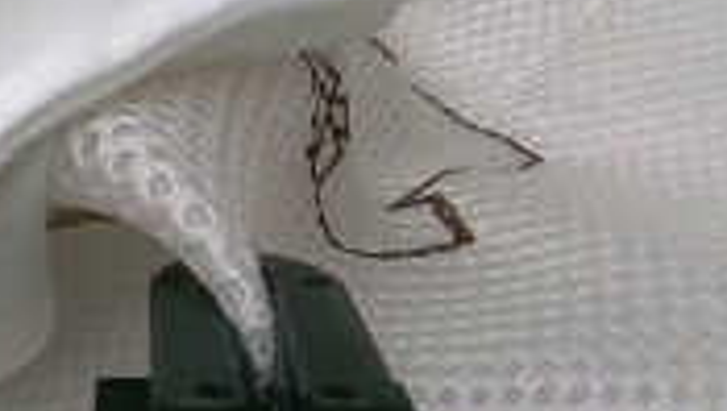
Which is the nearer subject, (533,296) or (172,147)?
(172,147)

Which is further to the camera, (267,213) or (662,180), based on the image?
(662,180)

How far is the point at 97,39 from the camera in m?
0.097

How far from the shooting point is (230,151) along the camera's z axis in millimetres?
118

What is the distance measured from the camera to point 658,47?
0.724 ft

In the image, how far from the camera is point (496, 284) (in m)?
0.171

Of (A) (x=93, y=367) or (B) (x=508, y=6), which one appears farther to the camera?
(B) (x=508, y=6)

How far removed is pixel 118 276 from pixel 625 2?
13.7cm

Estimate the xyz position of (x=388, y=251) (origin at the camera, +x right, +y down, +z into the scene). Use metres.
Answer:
(0.004, 0.009, 0.176)

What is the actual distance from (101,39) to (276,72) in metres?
0.049

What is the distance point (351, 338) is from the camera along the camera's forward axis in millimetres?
88

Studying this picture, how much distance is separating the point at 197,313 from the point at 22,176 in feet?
0.090

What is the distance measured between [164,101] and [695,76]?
144 mm

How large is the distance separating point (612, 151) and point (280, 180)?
8.2cm

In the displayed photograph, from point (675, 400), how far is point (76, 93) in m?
0.093

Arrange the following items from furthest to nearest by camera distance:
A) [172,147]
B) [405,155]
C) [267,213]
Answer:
1. [405,155]
2. [267,213]
3. [172,147]

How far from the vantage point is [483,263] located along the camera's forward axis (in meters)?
0.174

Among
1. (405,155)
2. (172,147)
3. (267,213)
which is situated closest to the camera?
(172,147)

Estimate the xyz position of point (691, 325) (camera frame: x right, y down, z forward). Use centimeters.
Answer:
(5.1, 2.0, 15.6)

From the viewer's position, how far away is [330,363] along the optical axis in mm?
83

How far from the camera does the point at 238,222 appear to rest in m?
0.106

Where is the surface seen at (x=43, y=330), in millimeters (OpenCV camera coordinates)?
(-49, 19, 131)

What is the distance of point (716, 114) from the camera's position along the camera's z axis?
209 mm
